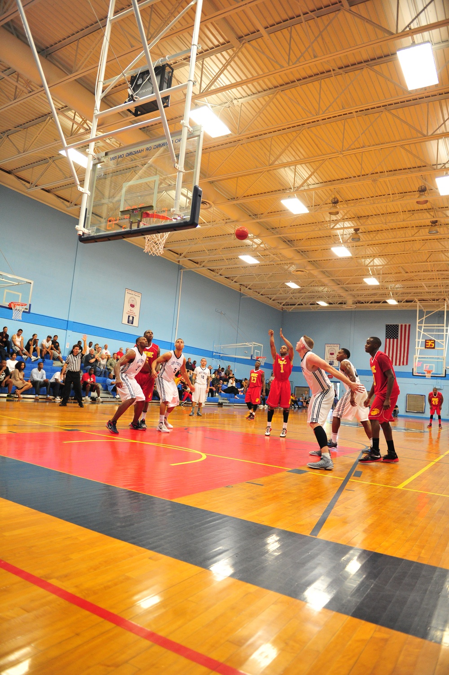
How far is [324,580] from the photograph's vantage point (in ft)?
7.89

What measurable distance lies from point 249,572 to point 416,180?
52.6 feet

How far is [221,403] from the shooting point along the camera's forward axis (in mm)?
24719

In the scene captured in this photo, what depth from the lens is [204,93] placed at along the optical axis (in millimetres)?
10820

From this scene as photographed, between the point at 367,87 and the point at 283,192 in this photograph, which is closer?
the point at 367,87

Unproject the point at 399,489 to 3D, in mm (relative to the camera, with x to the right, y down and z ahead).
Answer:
(1926, 1676, 4996)

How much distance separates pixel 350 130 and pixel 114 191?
8.78m

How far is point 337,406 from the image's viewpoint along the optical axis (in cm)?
823

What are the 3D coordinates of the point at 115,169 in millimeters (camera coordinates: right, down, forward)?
(-1749, -2705, 7289)

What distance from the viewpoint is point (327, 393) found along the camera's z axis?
6.33m

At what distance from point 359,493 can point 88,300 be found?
16.7 metres

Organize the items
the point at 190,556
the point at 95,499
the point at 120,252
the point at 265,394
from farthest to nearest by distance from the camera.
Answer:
the point at 265,394 > the point at 120,252 > the point at 95,499 > the point at 190,556

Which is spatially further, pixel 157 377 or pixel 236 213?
pixel 236 213

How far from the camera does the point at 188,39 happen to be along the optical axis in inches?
415

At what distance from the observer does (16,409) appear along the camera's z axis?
412 inches

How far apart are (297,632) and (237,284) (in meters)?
28.1

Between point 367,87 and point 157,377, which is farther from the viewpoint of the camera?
point 367,87

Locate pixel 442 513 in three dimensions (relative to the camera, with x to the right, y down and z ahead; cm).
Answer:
(195, 158, 407)

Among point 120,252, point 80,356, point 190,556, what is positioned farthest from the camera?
point 120,252

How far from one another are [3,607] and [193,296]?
959 inches

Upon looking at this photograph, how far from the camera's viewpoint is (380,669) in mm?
1674

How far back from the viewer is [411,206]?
17.4 meters

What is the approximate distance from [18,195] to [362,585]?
58.0 feet
